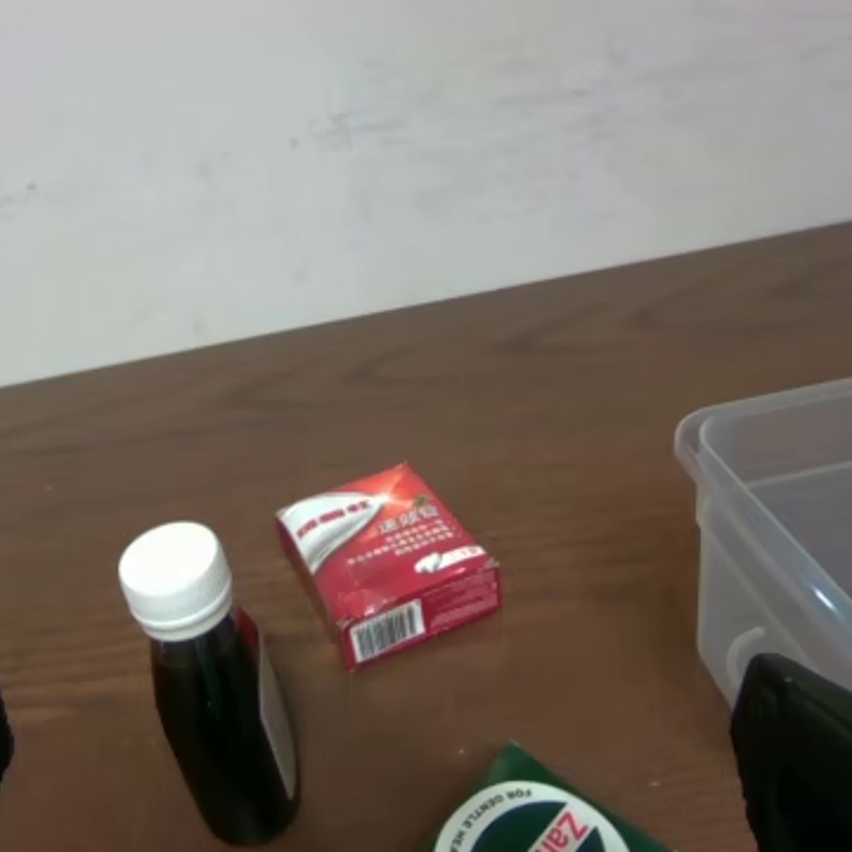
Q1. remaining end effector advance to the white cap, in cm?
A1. 10.9cm

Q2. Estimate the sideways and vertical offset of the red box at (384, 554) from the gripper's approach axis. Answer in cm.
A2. 1.4cm to the right / 11.7cm down

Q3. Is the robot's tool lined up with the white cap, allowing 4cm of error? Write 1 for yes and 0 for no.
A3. 0

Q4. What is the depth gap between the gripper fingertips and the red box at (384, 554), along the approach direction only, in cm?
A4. 19.5cm

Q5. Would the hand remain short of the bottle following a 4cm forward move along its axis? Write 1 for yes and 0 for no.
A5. 1

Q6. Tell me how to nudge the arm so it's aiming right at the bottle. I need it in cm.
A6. 3.9cm to the left / 10.6cm down

